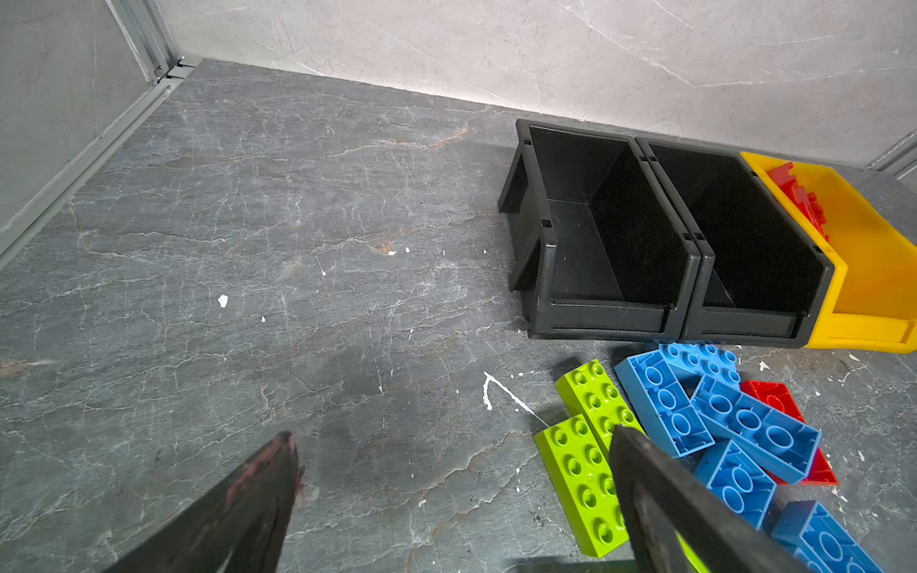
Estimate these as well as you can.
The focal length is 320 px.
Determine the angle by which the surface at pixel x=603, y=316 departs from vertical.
About 36°.

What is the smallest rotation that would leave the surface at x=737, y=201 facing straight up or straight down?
About 86°.

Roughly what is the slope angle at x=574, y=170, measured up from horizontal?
About 86°.

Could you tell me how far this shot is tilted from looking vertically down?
About 35°.

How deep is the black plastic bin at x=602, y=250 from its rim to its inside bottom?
About 0.076 m.

